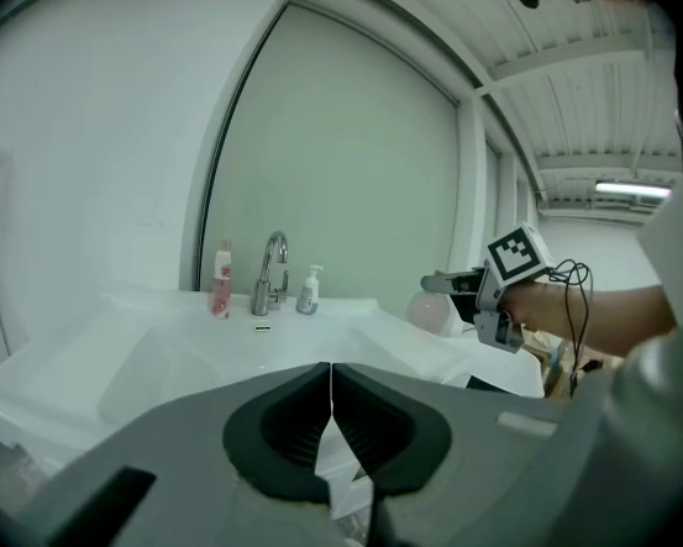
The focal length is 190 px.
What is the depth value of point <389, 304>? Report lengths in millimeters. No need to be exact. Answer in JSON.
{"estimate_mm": 1099}
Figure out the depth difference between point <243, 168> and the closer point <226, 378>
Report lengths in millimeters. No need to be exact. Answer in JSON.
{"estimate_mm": 212}
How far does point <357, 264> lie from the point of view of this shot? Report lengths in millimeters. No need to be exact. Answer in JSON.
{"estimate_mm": 943}
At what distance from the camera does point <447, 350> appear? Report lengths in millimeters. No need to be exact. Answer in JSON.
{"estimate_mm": 497}
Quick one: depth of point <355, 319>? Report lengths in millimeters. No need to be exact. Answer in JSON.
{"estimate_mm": 695}
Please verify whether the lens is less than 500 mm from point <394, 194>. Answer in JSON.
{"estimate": false}
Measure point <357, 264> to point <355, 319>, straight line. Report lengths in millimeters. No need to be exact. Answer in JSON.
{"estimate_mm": 331}
